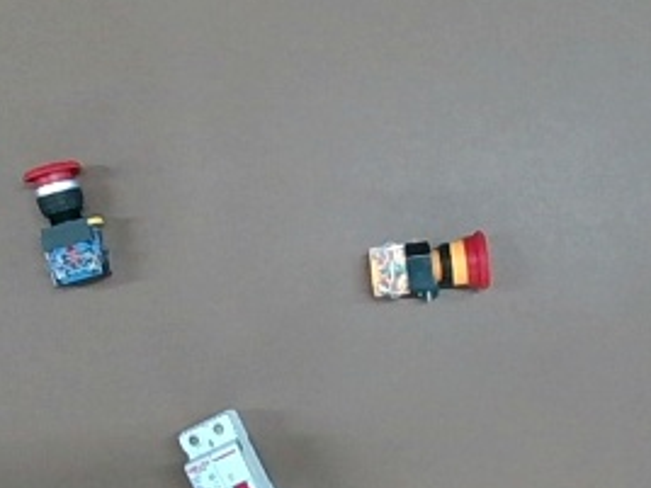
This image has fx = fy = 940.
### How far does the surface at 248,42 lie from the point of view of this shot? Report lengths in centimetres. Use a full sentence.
The camera is separated from the surface at 248,42 by 64.9 centimeters.

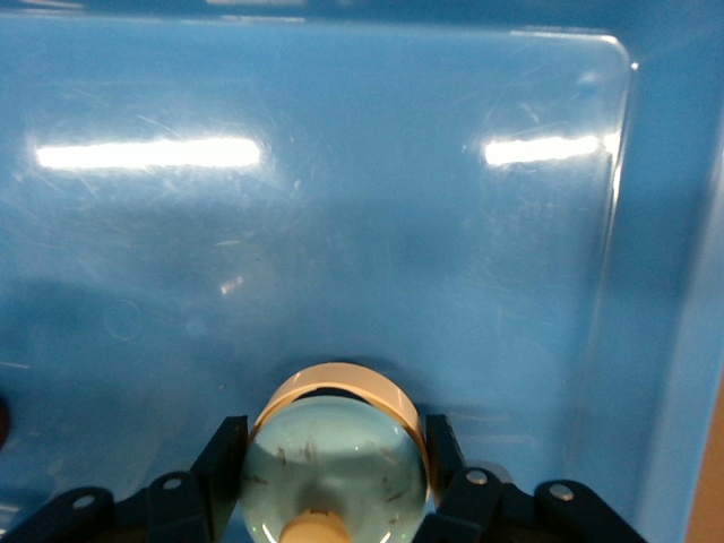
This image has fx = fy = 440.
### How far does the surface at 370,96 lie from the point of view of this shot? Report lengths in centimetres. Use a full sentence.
The camera is separated from the surface at 370,96 by 14.4 centimeters.

